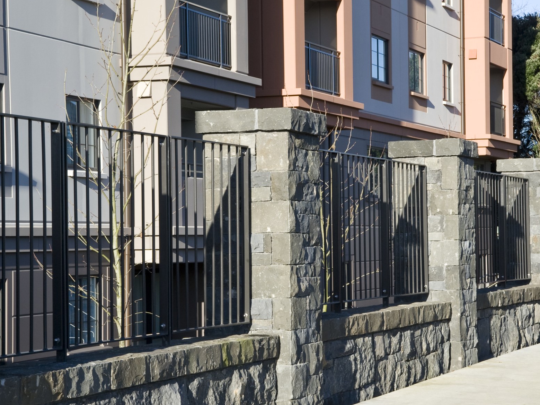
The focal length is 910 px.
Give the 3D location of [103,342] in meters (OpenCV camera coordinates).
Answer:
(-1.15, 0.97, 6.31)

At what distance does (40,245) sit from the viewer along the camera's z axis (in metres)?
12.2

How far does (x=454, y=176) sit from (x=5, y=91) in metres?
6.59

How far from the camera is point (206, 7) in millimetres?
17794

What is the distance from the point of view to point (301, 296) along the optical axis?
7.92 meters

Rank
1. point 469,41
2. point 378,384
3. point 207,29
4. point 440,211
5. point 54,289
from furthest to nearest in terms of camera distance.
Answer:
point 469,41, point 207,29, point 440,211, point 378,384, point 54,289

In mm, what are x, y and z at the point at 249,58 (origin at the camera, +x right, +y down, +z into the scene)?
(-421, -3043, 19235)

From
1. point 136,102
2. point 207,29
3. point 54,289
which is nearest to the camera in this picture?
point 54,289

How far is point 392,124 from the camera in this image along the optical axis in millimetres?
22849

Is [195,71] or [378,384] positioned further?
[195,71]

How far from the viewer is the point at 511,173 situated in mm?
15079

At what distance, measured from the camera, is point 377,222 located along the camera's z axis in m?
10.3

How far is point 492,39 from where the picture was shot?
2868 centimetres

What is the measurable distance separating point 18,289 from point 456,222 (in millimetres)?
6437

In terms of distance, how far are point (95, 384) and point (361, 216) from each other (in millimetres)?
4624

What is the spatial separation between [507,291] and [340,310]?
14.0 feet

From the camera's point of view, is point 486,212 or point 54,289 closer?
point 54,289

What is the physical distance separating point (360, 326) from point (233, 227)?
1.89 meters

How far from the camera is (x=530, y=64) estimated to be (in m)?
33.9

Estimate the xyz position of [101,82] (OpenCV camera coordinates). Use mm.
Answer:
(-2746, -1951, 14964)

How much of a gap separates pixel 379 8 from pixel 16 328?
1888 cm

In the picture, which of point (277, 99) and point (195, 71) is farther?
point (277, 99)

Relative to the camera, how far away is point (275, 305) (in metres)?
7.84
